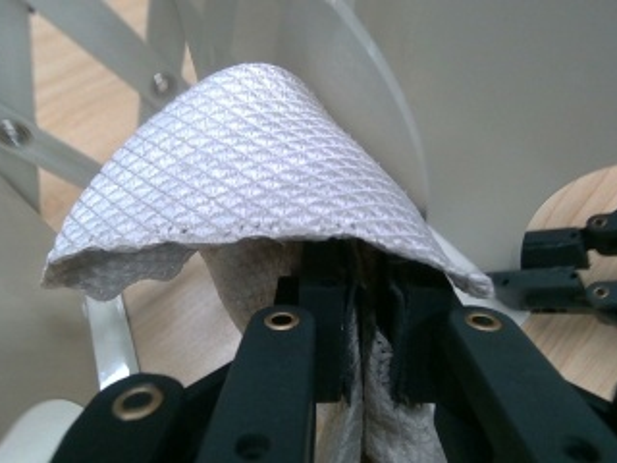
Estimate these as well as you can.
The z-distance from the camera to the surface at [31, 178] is fifteen centimetres.
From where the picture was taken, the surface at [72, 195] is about twenty-four centimetres away.
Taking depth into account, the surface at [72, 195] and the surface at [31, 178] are ten centimetres apart.
